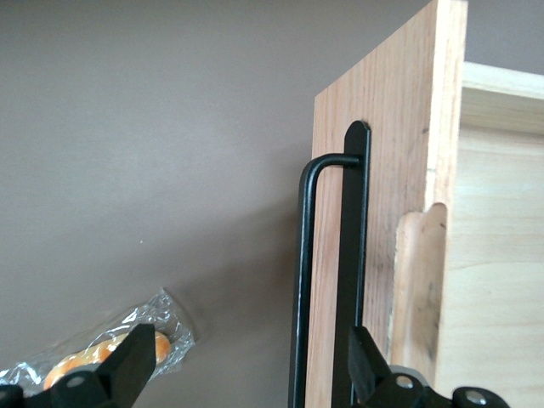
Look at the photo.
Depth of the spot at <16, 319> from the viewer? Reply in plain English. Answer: Approximately 36 centimetres.
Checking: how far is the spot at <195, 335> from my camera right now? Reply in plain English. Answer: 41 centimetres from the camera.
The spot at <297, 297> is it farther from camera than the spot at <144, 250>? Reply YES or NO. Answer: NO
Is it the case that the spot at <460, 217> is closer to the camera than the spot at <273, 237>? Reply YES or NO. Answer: YES
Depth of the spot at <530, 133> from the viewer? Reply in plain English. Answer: Approximately 25 centimetres.
